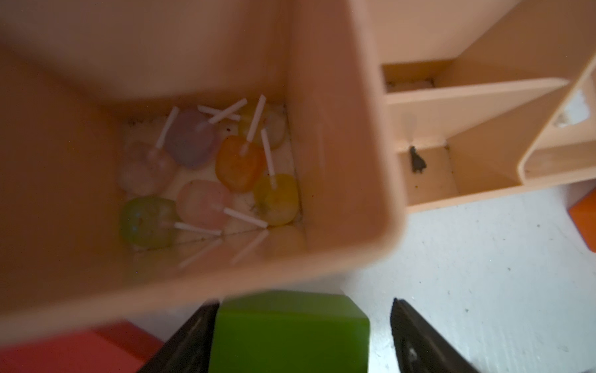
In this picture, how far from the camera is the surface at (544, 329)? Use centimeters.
~12.6 cm
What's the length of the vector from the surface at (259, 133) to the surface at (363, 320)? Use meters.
~0.088 m
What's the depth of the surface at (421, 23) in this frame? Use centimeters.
~7.7 cm
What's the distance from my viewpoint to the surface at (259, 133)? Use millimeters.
~109 mm
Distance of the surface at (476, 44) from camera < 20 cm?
Yep
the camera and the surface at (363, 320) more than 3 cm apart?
Yep
